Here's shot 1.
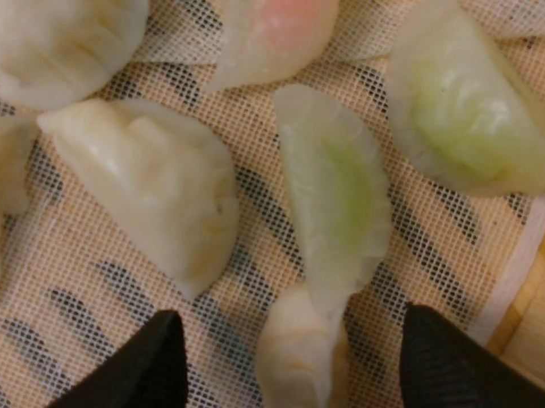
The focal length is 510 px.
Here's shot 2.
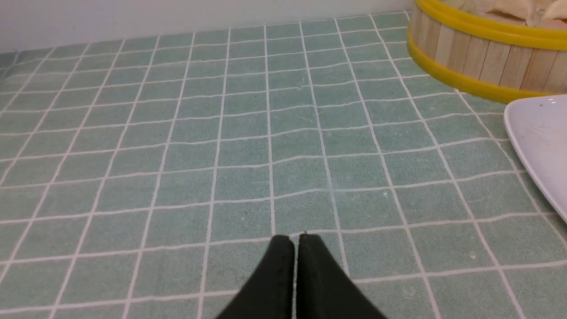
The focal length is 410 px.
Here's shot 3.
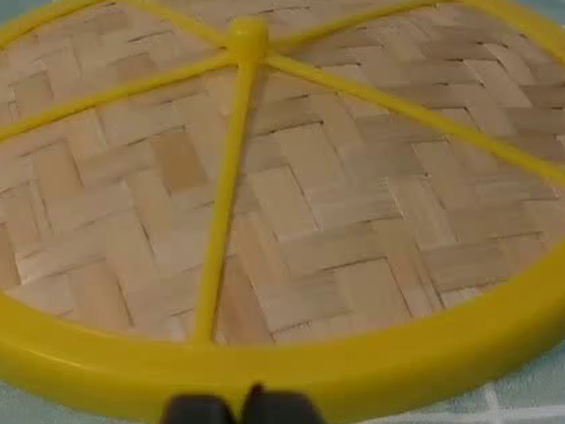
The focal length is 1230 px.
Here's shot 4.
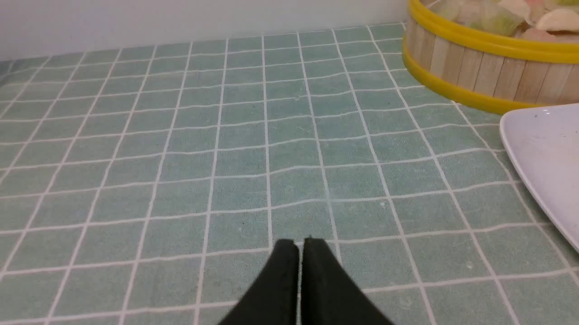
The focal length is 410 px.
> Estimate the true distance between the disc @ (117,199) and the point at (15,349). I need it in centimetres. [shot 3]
~5.9 cm
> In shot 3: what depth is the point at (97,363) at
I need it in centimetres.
~32.5 cm
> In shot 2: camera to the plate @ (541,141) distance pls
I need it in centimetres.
~32.7 cm
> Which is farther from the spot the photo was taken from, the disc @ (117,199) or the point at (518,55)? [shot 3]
The point at (518,55)
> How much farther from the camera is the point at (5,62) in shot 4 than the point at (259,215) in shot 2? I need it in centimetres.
24.8 cm
